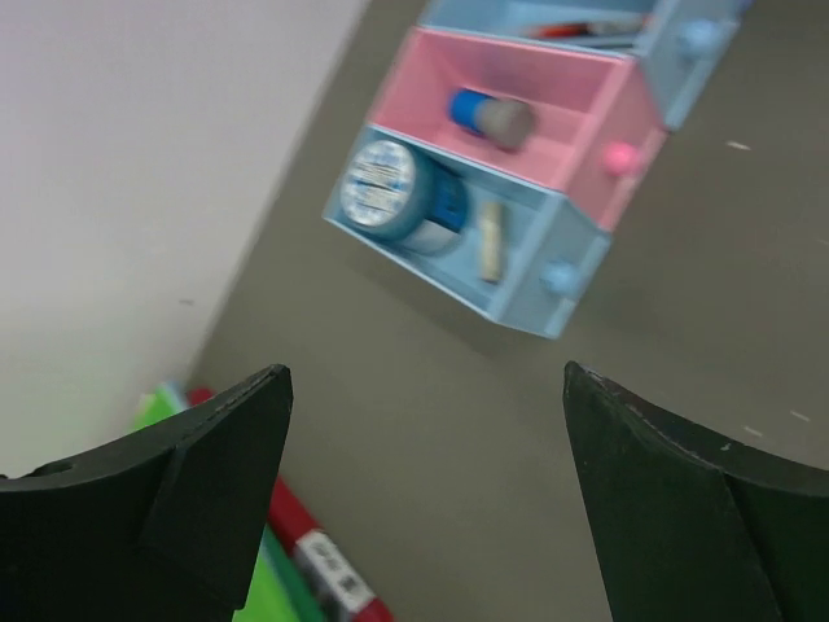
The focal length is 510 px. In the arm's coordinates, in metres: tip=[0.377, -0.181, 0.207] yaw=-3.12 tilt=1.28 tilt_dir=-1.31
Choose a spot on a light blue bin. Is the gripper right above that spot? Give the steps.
Light blue bin: at (557, 249)
Where the gripper would land: (625, 428)
Offset right in the image ≈ -0.007 m
Offset up in the image ≈ 0.092 m
Image right, in the arm's axes = (cos(yaw), sin(yaw)) = (cos(-3.12), sin(-3.12)) = (-1.000, -0.022)
Image up, in the arm's axes = (-sin(yaw), cos(yaw)) = (0.022, -1.000)
Move = offset right · image right + offset up · image up = -0.007 · (-1.000, -0.022) + 0.092 · (0.022, -1.000) = (0.009, -0.092) m
Goal = tip + move = (0.377, -0.181) + (0.009, -0.092) = (0.386, -0.273) m
Distance to move = √(0.009² + (-0.092)²) = 0.092 m
Lined up (within 0.02 m)? 0.092 ≥ 0.02, so no
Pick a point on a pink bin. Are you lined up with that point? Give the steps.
Pink bin: at (597, 139)
Where the gripper would land: (625, 428)
Offset right in the image ≈ 0.027 m (measured in the arm's xy plane; from this camera angle, the point appears left of the landing spot)
Offset up in the image ≈ 0.138 m
Image right, in the arm's axes = (cos(yaw), sin(yaw)) = (cos(-3.12), sin(-3.12)) = (-1.000, -0.022)
Image up, in the arm's axes = (-sin(yaw), cos(yaw)) = (0.022, -1.000)
Move = offset right · image right + offset up · image up = 0.027 · (-1.000, -0.022) + 0.138 · (0.022, -1.000) = (-0.024, -0.139) m
Goal = tip + move = (0.377, -0.181) + (-0.024, -0.139) = (0.353, -0.320) m
Distance to move = √((-0.024)² + (-0.139)²) = 0.141 m
Lined up (within 0.02 m)? 0.141 ≥ 0.02, so no
